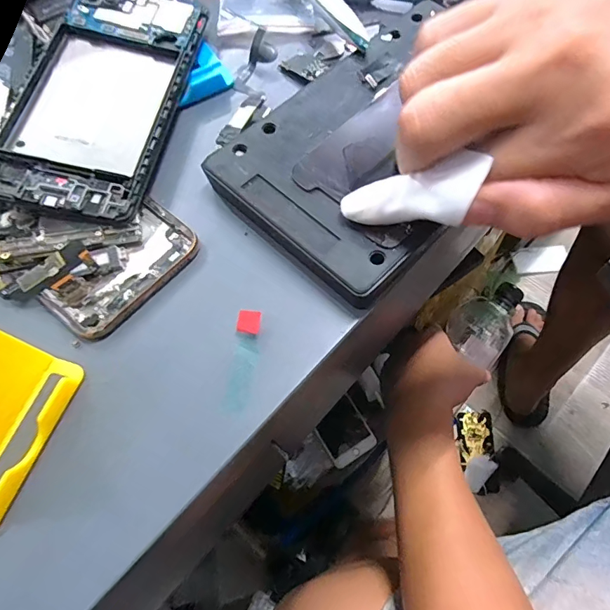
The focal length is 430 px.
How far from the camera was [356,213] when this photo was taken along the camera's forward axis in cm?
19.4

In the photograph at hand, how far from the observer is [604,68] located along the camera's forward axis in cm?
14.0

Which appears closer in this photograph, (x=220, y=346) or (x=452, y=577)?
(x=220, y=346)

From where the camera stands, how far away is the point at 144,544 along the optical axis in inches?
6.36

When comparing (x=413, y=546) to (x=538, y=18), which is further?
(x=413, y=546)

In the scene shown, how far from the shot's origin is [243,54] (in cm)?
27.9

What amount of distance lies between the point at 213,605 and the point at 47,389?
66.8 cm

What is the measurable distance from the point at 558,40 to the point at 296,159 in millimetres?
117

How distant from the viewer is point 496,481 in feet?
2.574

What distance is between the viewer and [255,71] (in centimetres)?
27.5

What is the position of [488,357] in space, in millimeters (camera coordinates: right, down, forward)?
(217, 62, 489)

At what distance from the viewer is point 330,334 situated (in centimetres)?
19.6

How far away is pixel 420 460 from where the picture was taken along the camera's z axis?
332 millimetres

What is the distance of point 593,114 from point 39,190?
0.771 ft

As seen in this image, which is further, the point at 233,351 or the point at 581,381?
the point at 581,381

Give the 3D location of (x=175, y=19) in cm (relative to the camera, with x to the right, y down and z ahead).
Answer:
(-7.4, -16.5, 26.9)

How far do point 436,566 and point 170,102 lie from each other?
13.08 inches

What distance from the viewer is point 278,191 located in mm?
214

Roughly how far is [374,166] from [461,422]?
767 millimetres

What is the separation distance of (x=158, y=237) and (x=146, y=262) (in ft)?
0.048

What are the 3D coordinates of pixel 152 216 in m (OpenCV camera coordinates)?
(-0.076, -0.044, 0.228)

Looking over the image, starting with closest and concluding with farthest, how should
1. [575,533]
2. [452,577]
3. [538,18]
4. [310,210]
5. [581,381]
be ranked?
[538,18]
[310,210]
[452,577]
[575,533]
[581,381]

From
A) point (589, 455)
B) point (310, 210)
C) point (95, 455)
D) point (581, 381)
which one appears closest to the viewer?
point (95, 455)
